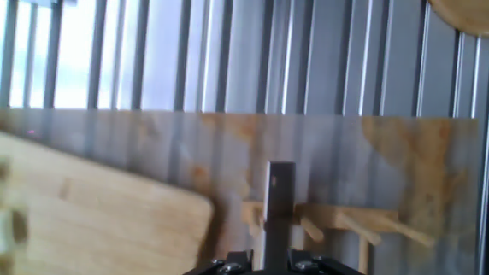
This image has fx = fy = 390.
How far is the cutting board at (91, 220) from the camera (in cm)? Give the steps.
Real span: about 16.8 cm
Opposite edges: (19, 220), (209, 220)
Span in the image = 209 - 19 = 190 px
Distance = focal length * real span / span in the image = 390 * 16.8 / 190 = 34.5 cm
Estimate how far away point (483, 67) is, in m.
0.408
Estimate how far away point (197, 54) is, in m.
0.379
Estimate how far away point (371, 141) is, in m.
0.395
